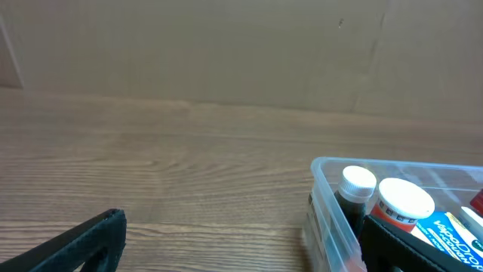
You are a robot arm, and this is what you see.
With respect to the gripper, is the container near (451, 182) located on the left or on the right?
right

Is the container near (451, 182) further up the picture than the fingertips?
yes

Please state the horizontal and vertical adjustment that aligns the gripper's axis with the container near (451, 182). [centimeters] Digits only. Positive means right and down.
(25.2, 10.6)

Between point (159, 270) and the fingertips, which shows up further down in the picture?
point (159, 270)

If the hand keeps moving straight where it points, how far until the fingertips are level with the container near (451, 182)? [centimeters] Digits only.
16.8

